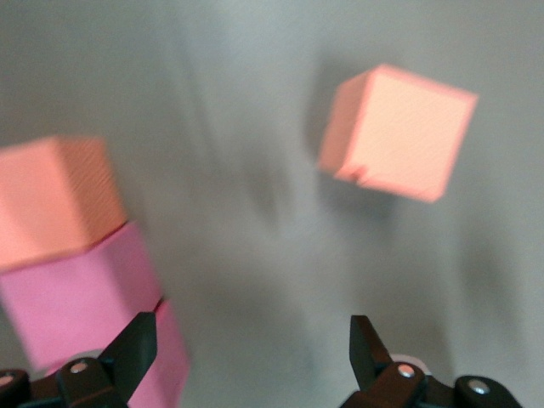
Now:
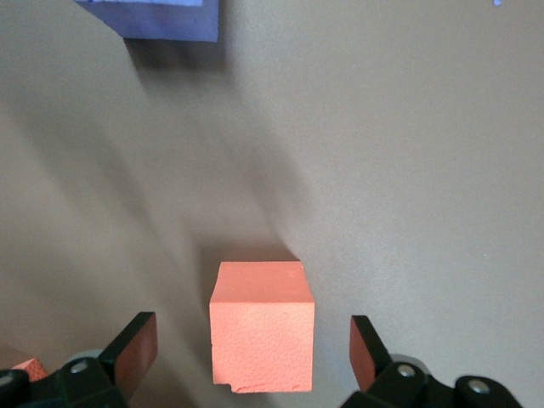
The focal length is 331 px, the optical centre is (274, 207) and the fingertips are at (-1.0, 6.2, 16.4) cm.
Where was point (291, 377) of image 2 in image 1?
[427, 174]
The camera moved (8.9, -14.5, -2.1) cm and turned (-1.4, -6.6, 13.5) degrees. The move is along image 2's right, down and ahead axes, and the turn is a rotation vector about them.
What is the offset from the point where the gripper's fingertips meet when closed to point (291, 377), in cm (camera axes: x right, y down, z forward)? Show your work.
Match in image 1: (427, 174)
Lens distortion: small
Corrected for the turn = (427, 174) rotated by (1.4, 6.6, -13.5) degrees = (462, 122)
Disparity in y = 122 - 377 = -255 px
Pixels from centre = 122 - 207 = -85 px
Depth = (focal length · move down - pixels from centre · move ahead) / disparity = (331 · (-14.5) - (-85) · (-2.1)) / (-255) = (-4799.5 - 178.5) / (-255) = -4978 / (-255) = 19.5 cm
Right of the camera = (x - centre x) · depth / focal length = (291 - 274) · 19.5 / 331 = 1.0 cm
Down from the camera = (y - centre y) · depth / focal length = (377 - 207) · 19.5 / 331 = 10.0 cm
Offset = (right, down, depth) - fingertips = (1.0, 10.0, 19.5) - (-1.0, 6.2, 16.4) = (2.0, 3.8, 3.1) cm
Between the fingers? no
